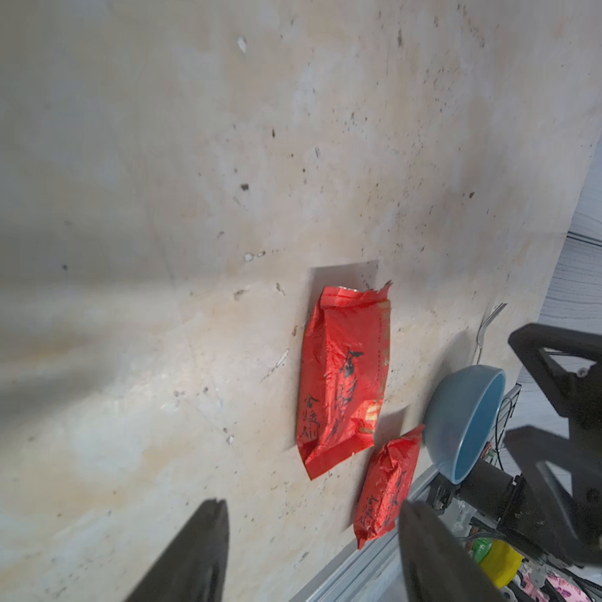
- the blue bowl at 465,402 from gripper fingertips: 25.8 cm
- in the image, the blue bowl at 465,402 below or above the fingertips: above
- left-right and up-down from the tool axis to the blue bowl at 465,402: right: 14.7 cm; down: 11.4 cm
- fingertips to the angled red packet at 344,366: 7.9 cm
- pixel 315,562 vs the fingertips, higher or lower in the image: lower
